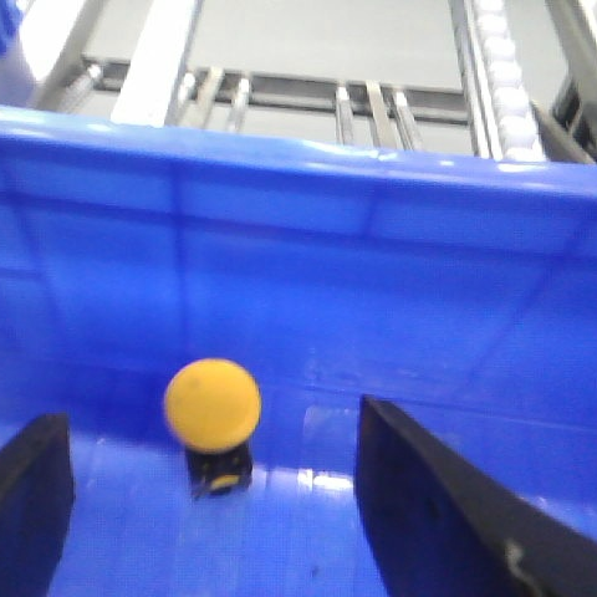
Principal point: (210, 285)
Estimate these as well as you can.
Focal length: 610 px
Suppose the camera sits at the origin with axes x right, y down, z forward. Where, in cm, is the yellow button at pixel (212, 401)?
(0.1, 4.4, 23.3)
